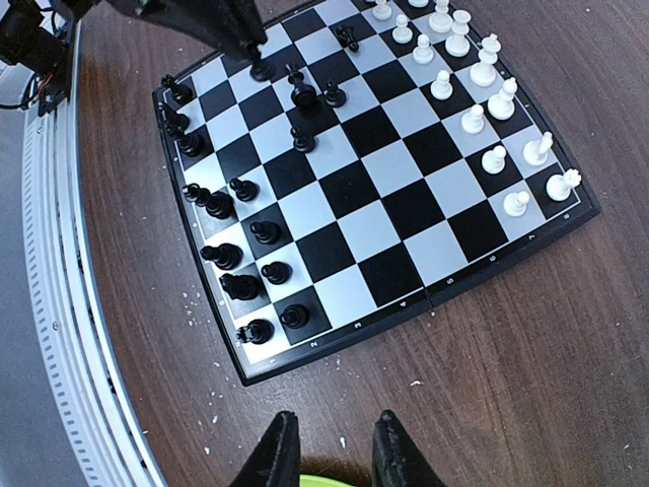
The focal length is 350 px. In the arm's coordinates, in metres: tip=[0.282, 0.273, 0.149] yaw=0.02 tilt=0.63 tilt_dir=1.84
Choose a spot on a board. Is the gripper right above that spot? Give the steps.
Board: at (392, 220)
Where the gripper would land: (371, 359)
Offset right in the picture ≈ 0.018 m
Offset up in the picture ≈ 0.091 m
Picture right, in the arm's axes = (cos(yaw), sin(yaw)) = (cos(0.02), sin(0.02)) = (1.000, 0.020)
Picture up, in the arm's axes = (-sin(yaw), cos(yaw)) = (-0.020, 1.000)
Move = offset right * picture right + offset up * picture up = 0.018 * (1.000, 0.020) + 0.091 * (-0.020, 1.000) = (0.016, 0.091) m
New position = tip + move = (0.282, 0.273) + (0.016, 0.091) = (0.298, 0.364) m
Distance to move = sqrt(0.016^2 + 0.091^2) = 0.092 m
Lined up (within 0.02 m)? 0.092 >= 0.02, so no
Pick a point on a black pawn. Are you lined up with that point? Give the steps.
Black pawn: at (278, 271)
Where the gripper would land: (371, 359)
Offset right in the picture ≈ -0.057 m
Offset up in the picture ≈ 0.060 m
Picture right, in the arm's axes = (cos(yaw), sin(yaw)) = (cos(0.02), sin(0.02)) = (1.000, 0.020)
Picture up, in the arm's axes = (-sin(yaw), cos(yaw)) = (-0.020, 1.000)
Move = offset right * picture right + offset up * picture up = -0.057 * (1.000, 0.020) + 0.060 * (-0.020, 1.000) = (-0.058, 0.059) m
New position = tip + move = (0.282, 0.273) + (-0.058, 0.059) = (0.224, 0.332) m
Distance to move = sqrt((-0.058)^2 + 0.059^2) = 0.083 m
Lined up (within 0.02 m)? 0.083 >= 0.02, so no
